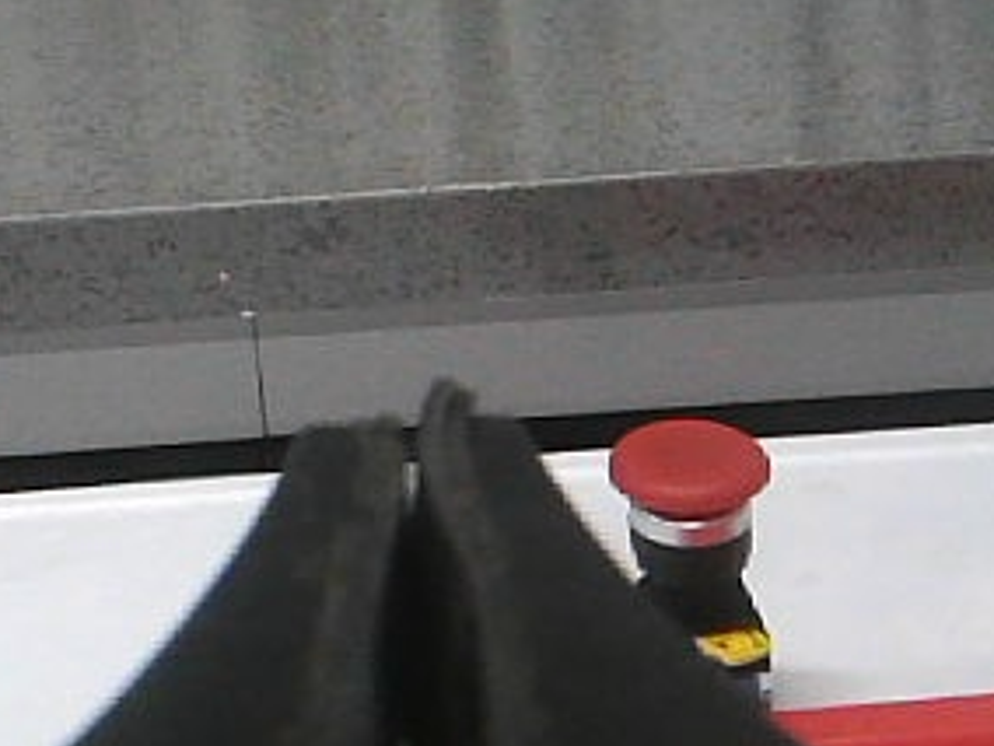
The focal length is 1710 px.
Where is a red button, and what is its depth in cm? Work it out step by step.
Pixel: (687, 467)
Opposite edges: (610, 469), (768, 469)
Size in the image = 768 − 610 = 158 px
Physical size ≈ 3.7 cm
Depth = focal length × physical size / size in the image = 1710 × 3.7 / 158 = 40.0 cm
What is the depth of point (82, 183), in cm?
58.4
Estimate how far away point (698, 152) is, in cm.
56.9
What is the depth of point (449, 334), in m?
0.576
